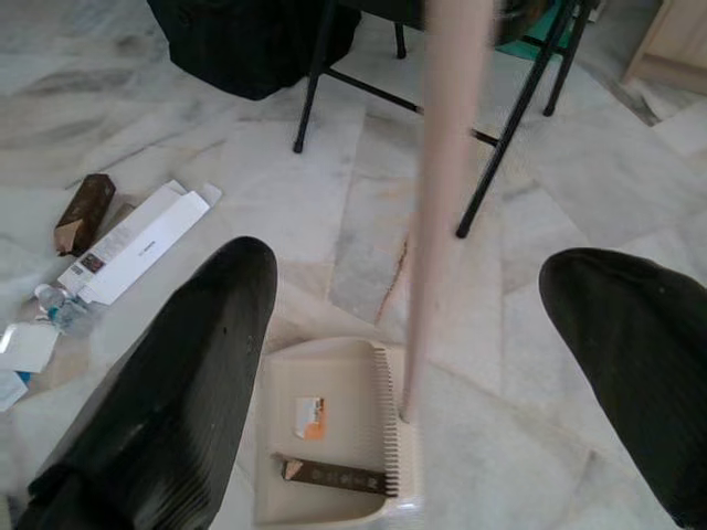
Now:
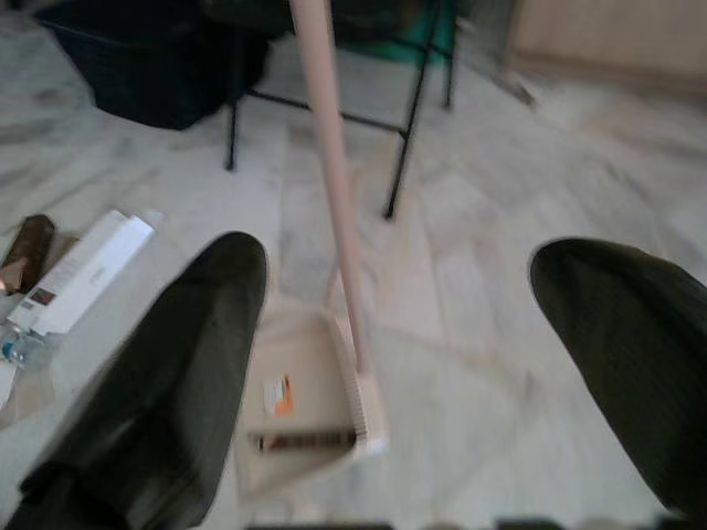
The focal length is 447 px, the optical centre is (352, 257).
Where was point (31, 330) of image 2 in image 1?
[77, 296]
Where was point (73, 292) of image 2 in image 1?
[121, 262]
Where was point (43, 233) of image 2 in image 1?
[102, 194]
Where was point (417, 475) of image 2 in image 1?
out of view
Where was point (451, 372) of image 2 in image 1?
[502, 429]
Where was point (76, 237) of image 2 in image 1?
[133, 204]
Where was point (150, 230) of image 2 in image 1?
[205, 206]
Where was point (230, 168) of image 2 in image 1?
[298, 150]
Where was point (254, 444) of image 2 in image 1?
[277, 466]
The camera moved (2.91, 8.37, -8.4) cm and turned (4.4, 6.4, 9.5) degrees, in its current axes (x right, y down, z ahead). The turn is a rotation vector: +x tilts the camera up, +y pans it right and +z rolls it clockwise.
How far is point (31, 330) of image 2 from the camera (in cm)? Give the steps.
Match in image 1: (77, 296)
Lens distortion: small
Without the rotation = (77, 296) rotated by (-4.4, -6.4, -9.5) degrees = (13, 389)
Parallax in y = 389 - 330 = 59 px
Pixels from centre = 389 - 257 = 132 px
Depth = (focal length × move down - pixels from centre × move ahead) / parallax = (447 × 8.37 - 132 × (-8.4)) / 59 = (3741.39 - (-1108.8)) / 59 = 4850.19 / 59 = 82.2 cm
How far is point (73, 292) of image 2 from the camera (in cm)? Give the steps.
Match in image 1: (121, 262)
Lens distortion: small
Without the rotation = (121, 262) rotated by (-4.4, -6.4, -9.5) degrees = (59, 343)
Parallax in y = 343 - 292 = 51 px
Pixels from centre = 343 - 257 = 86 px
Depth = (focal length × move down - pixels from centre × move ahead) / parallax = (447 × 8.37 - 86 × (-8.4)) / 51 = (3741.39 - (-722.4)) / 51 = 4463.79 / 51 = 87.5 cm
